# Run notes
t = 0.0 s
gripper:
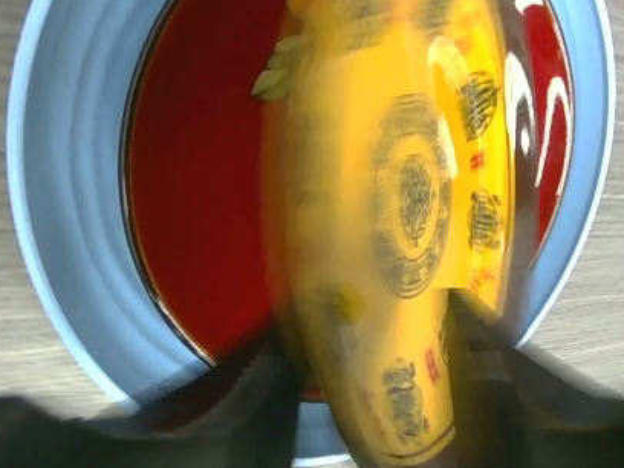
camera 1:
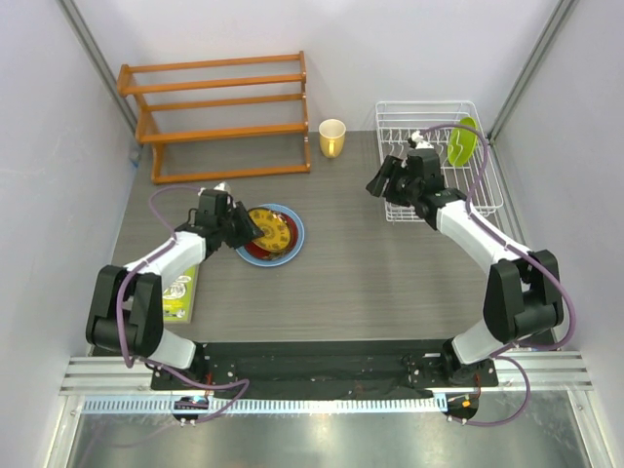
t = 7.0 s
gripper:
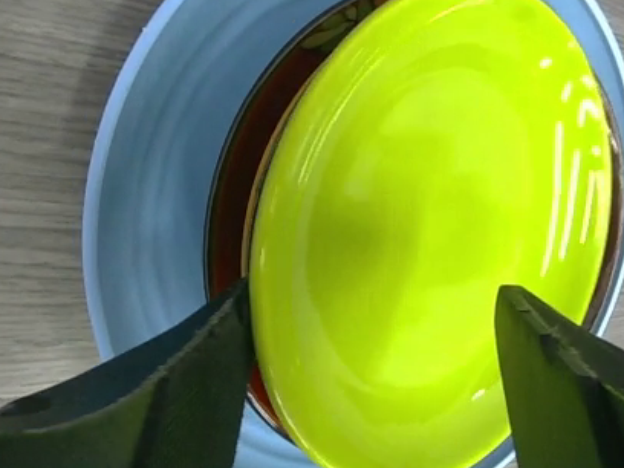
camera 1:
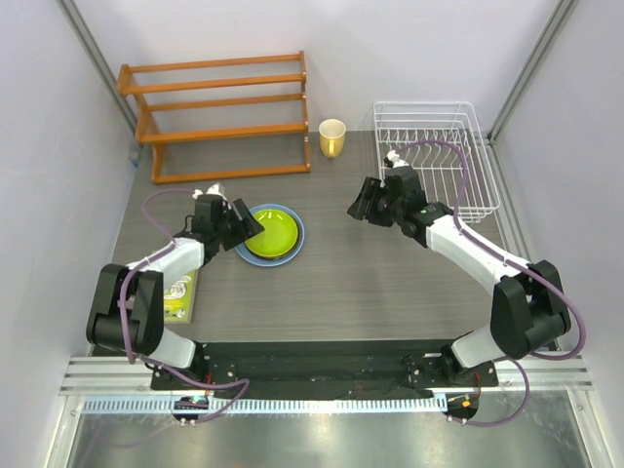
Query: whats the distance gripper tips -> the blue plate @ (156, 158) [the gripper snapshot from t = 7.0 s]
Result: approximately 0.066 meters
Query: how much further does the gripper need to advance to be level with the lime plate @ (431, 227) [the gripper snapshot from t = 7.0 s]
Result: approximately 0.030 meters
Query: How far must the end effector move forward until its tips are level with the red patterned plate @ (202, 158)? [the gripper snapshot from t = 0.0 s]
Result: approximately 0.033 meters
